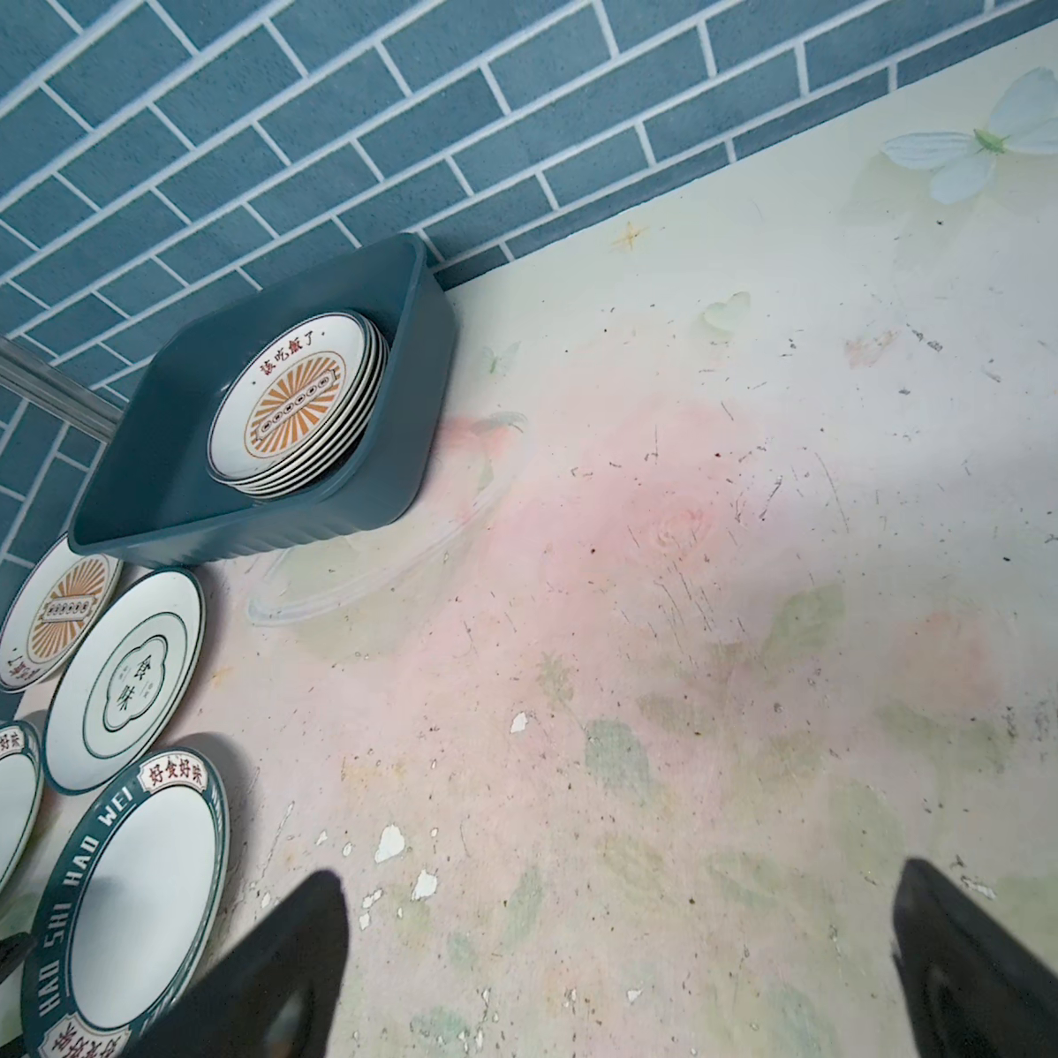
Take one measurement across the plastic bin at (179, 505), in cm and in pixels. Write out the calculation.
Real span: about 35.2 cm
Opposite edges: (83, 491), (451, 358)
Span in the image = sqrt((451 - 83)^2 + (491 - 358)^2) = 391 px
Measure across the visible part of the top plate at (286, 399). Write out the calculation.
Real span: about 17.7 cm
Opposite edges: (213, 472), (361, 323)
Span in the image = sqrt((361 - 213)^2 + (472 - 323)^2) = 210 px
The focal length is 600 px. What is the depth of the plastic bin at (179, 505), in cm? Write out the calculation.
Depth = focal length * real span / span in the image = 600 * 35.2 / 391 = 54.0 cm
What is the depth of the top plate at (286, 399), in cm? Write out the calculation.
Depth = focal length * real span / span in the image = 600 * 17.7 / 210 = 50.6 cm
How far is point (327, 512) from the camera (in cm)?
42.4
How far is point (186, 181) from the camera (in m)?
0.516
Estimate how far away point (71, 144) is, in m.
0.488
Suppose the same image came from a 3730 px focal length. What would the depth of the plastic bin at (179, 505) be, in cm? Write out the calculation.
Depth = focal length * real span / span in the image = 3730 * 35.2 / 391 = 335.8 cm
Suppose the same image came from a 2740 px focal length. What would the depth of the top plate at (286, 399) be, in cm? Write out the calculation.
Depth = focal length * real span / span in the image = 2740 * 17.7 / 210 = 230.9 cm
